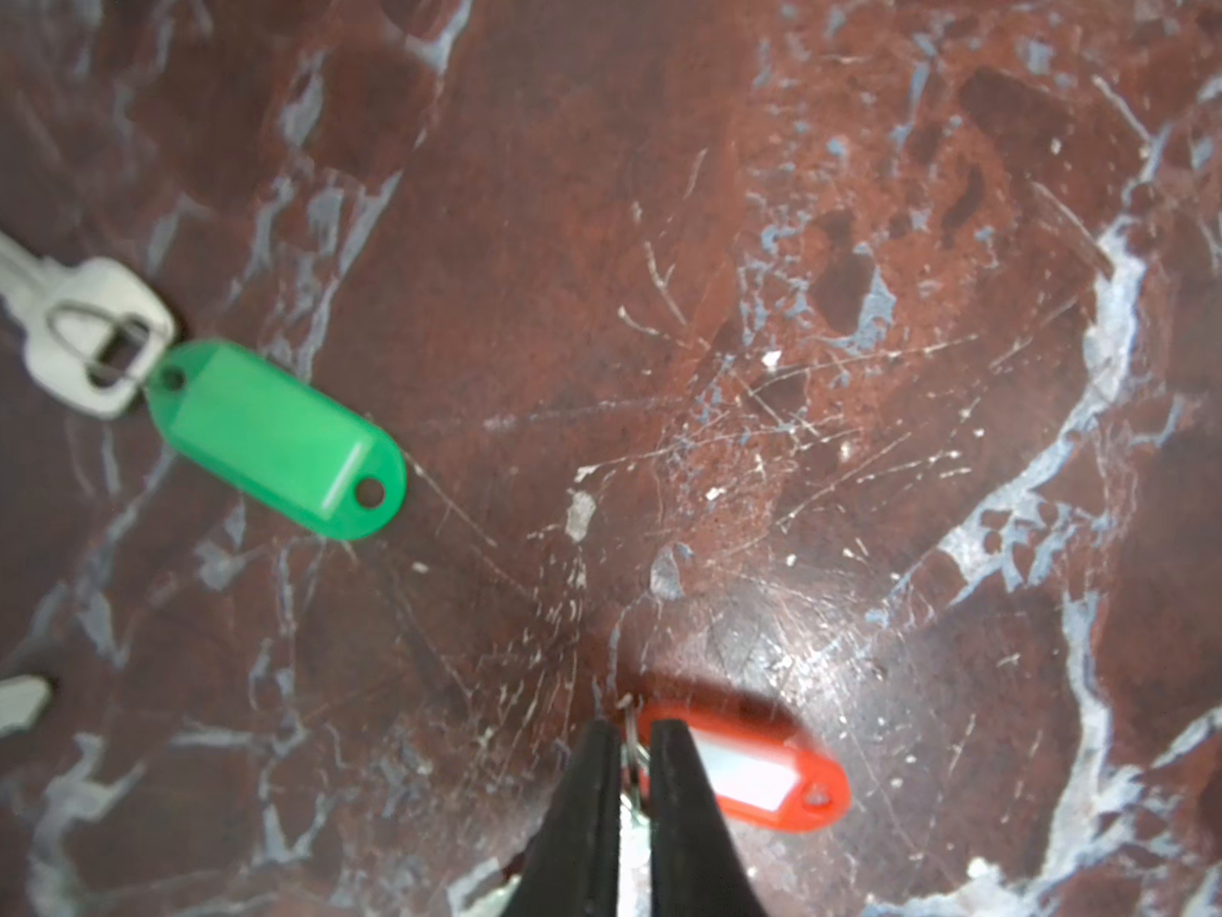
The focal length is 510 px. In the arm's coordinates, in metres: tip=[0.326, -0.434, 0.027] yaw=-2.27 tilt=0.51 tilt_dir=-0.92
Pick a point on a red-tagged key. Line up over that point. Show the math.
Red-tagged key: at (754, 775)
Spot straight below the gripper: (626, 713)
Offset right in the image ≈ 0.025 m
Offset up in the image ≈ -0.010 m
Image right, in the arm's axes = (cos(yaw), sin(yaw)) = (cos(-2.27), sin(-2.27)) = (-0.644, -0.765)
Image up, in the arm's axes = (-sin(yaw), cos(yaw)) = (0.765, -0.644)
Move = offset right × image right + offset up × image up = 0.025 × (-0.644, -0.765) + (-0.010) × (0.765, -0.644) = (-0.024, -0.013) m
Target = tip + move = (0.326, -0.434) + (-0.024, -0.013) = (0.302, -0.447) m
Length of the move = √((-0.024)² + (-0.013)²) = 0.027 m
Already lined up (within 0.02 m)? 0.027 ≥ 0.02, so no
